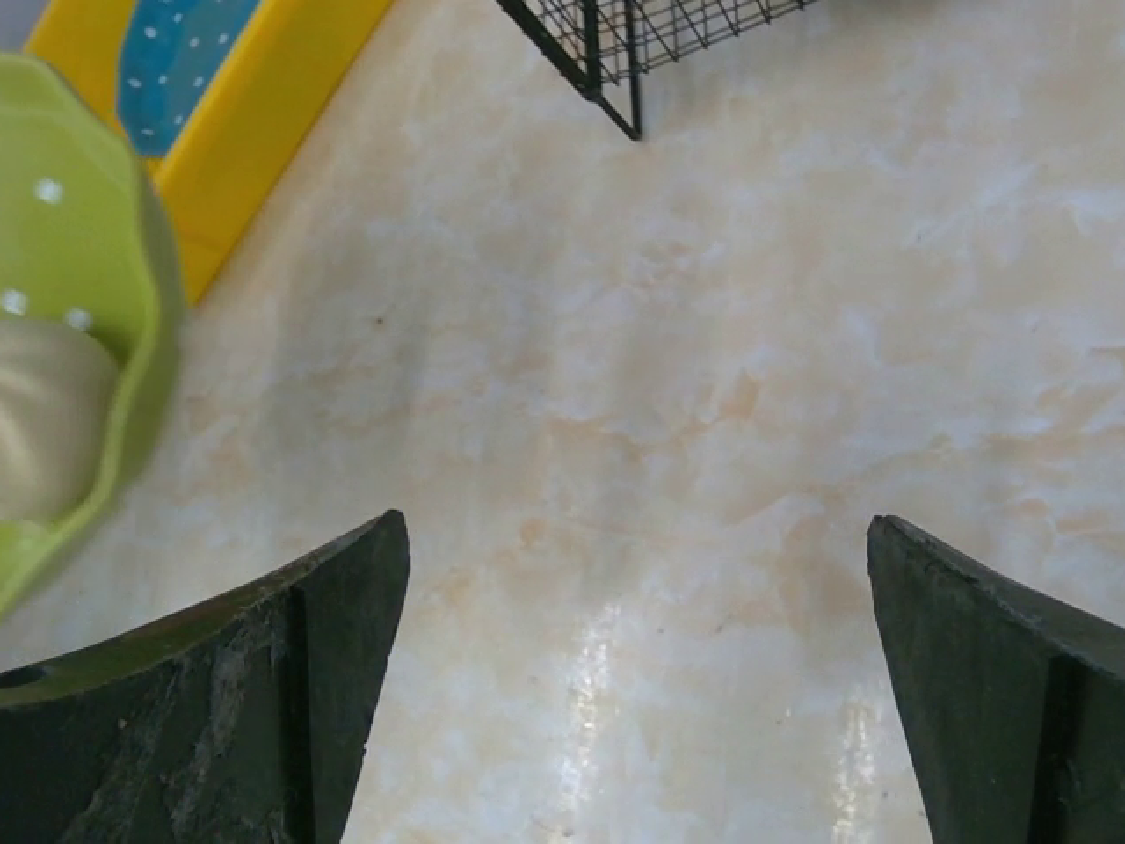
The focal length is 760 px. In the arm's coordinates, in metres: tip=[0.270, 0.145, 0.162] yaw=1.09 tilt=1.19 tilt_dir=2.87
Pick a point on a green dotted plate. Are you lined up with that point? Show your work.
Green dotted plate: at (43, 241)
Spot straight below the gripper: (827, 580)
Error right in the image ~ -0.194 m
Error up in the image ~ 0.095 m
Image right, in the arm's axes = (cos(yaw), sin(yaw)) = (cos(1.09), sin(1.09)) = (0.462, 0.887)
Image up, in the arm's axes = (-sin(yaw), cos(yaw)) = (-0.887, 0.462)
Move = error right * image right + error up * image up = -0.194 * (0.462, 0.887) + 0.095 * (-0.887, 0.462) = (-0.174, -0.128) m
New position = tip + move = (0.270, 0.145) + (-0.174, -0.128) = (0.096, 0.017) m
Length of the move = sqrt((-0.174)**2 + (-0.128)**2) = 0.216 m
Lined up (within 0.02 m)? 0.216 >= 0.02, so no
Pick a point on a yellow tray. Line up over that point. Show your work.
Yellow tray: at (301, 39)
Spot straight below the gripper: (827, 580)
Error right in the image ~ -0.267 m
Error up in the image ~ 0.300 m
Image right, in the arm's axes = (cos(yaw), sin(yaw)) = (cos(1.09), sin(1.09)) = (0.462, 0.887)
Image up, in the arm's axes = (-sin(yaw), cos(yaw)) = (-0.887, 0.462)
Move = error right * image right + error up * image up = -0.267 * (0.462, 0.887) + 0.300 * (-0.887, 0.462) = (-0.389, -0.098) m
New position = tip + move = (0.270, 0.145) + (-0.389, -0.098) = (-0.119, 0.047) m
Length of the move = sqrt((-0.389)**2 + (-0.098)**2) = 0.401 m
Lined up before moving (within 0.02 m)? 0.401 >= 0.02, so no
